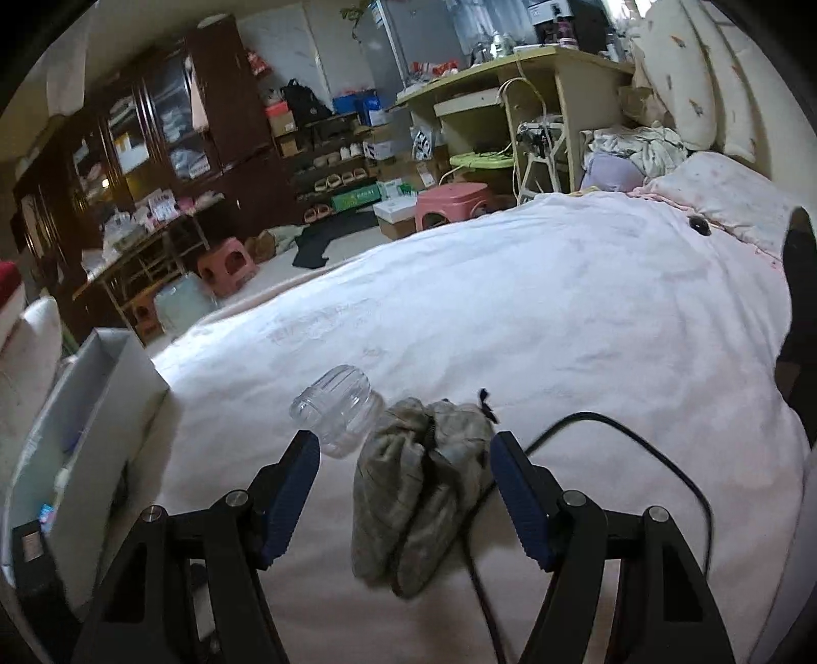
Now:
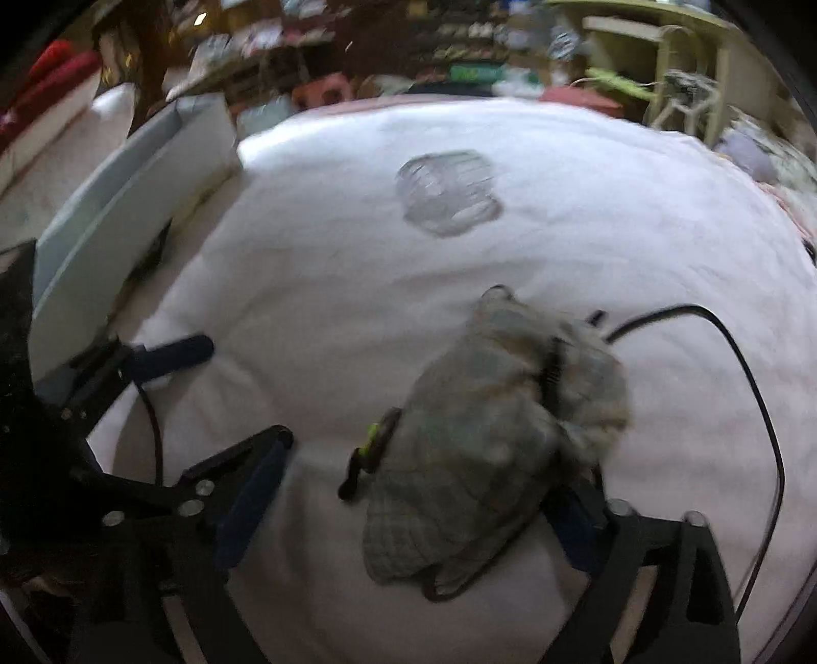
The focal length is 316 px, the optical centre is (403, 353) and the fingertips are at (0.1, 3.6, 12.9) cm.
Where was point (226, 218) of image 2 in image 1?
[172, 456]
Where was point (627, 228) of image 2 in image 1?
[500, 363]
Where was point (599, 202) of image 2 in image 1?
[470, 347]
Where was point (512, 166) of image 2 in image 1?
[386, 348]
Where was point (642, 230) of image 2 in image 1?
[515, 357]
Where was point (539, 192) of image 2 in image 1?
[413, 369]
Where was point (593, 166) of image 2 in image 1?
[459, 307]
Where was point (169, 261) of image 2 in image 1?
[136, 494]
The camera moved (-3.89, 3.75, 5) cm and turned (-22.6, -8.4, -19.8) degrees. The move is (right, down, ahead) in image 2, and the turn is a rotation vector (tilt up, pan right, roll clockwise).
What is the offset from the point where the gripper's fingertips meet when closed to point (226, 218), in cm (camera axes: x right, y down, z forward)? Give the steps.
Same point in image 1: (172, 456)
Lens distortion: too large to triangulate
Depth by eye ≈ 21.8 cm
Right of the camera ≈ -14.9 cm
Down from the camera ≈ -11.4 cm
Offset = (right, down, depth) − fingertips = (-14.9, -11.4, 21.8) − (0.1, 3.6, 12.9) = (-15.0, -15.0, 8.9) cm
Would the fingertips close on that exact spot? no
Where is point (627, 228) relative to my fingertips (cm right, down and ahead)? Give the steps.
Same point in image 1: (500, 363)
Lens distortion: too large to triangulate
Depth by eye ≈ 16.1 cm
Right of the camera ≈ 15.2 cm
Down from the camera ≈ -8.5 cm
Offset = (right, down, depth) − fingertips = (15.2, -8.5, 16.1) − (0.1, 3.6, 12.9) = (15.1, -12.1, 3.2) cm
Would the fingertips close on that exact spot? no
